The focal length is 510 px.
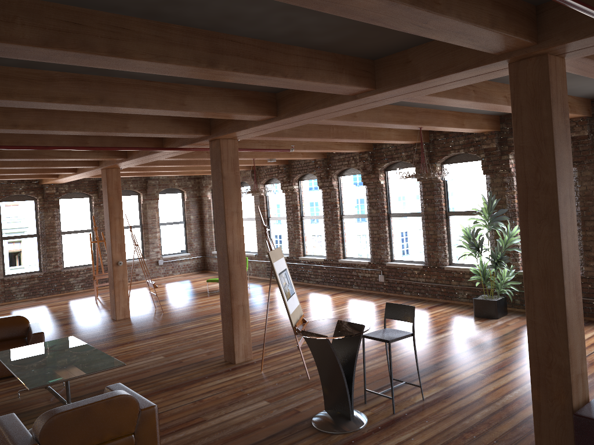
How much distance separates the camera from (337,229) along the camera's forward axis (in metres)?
12.3

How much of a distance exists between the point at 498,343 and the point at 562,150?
167 inches

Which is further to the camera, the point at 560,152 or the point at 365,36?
the point at 365,36

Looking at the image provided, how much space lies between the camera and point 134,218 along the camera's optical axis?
1587 cm

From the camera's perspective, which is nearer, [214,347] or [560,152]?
[560,152]

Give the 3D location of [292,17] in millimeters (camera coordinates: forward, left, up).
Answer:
(3410, 33, 1207)

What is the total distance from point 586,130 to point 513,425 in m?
4.91

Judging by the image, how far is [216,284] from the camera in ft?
46.8

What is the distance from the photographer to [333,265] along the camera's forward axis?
12.4m

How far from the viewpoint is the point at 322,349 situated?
485cm

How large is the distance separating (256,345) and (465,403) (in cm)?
353

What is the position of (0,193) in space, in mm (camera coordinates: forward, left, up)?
(13381, 7711, 144)

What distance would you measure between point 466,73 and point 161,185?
13.4 meters

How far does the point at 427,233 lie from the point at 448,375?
14.7 ft

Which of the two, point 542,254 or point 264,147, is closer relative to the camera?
point 542,254

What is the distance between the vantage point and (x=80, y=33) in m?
3.00

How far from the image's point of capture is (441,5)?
2.80 m

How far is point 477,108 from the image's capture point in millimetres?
6187

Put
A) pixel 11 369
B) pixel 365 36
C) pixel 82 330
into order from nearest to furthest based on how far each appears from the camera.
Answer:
pixel 365 36, pixel 11 369, pixel 82 330

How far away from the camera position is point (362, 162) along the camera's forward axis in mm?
11154

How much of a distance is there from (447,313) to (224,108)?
19.2 ft

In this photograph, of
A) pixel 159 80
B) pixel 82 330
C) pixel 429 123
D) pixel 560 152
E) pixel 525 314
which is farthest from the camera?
pixel 82 330

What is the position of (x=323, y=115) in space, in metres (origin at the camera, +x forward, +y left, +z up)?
(5.65, -0.29, 0.91)
